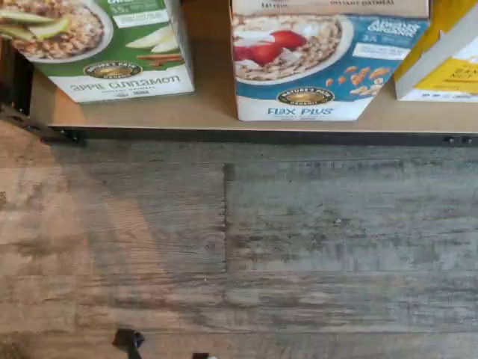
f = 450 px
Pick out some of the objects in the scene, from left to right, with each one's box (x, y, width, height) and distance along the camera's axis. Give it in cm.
- green oatmeal box: [0, 0, 194, 102], 35.7 cm
- blue oatmeal box: [232, 12, 197, 109], 34.4 cm
- yellow cardboard box: [394, 0, 84, 102], 37.4 cm

